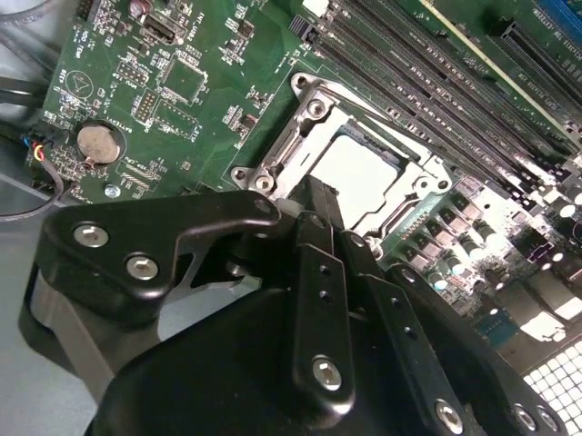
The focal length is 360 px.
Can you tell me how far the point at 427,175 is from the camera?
0.619 ft

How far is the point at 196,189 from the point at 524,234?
0.195 meters

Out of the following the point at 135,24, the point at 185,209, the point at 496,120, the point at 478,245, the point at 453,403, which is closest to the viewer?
the point at 453,403

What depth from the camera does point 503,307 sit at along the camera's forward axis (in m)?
0.232

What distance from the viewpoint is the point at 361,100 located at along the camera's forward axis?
173 millimetres

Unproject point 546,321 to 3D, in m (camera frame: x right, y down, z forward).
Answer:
(0.153, 0.062, 0.211)

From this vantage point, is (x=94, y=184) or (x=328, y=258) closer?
(x=328, y=258)

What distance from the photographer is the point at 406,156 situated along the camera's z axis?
0.183m

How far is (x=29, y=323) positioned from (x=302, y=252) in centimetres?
6.4

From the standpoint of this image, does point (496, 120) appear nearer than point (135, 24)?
No

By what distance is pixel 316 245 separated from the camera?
109 millimetres

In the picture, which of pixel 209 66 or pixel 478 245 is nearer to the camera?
pixel 209 66

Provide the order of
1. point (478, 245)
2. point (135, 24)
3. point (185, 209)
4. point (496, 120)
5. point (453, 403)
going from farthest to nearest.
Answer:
point (478, 245)
point (496, 120)
point (135, 24)
point (185, 209)
point (453, 403)

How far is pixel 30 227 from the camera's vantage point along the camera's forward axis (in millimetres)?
172

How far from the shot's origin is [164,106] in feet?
0.570

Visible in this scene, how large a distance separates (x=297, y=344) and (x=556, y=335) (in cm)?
22.6

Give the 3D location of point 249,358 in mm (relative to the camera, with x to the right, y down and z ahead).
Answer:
(-8, 27, 67)

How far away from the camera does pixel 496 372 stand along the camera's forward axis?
0.085 metres

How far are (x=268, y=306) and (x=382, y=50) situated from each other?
0.432 ft

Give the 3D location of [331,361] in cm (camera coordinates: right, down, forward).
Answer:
(0.8, 2.7, 6.5)

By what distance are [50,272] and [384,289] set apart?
7.6 cm

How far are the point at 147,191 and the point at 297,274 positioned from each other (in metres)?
0.138

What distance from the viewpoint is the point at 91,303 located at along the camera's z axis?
0.218 ft
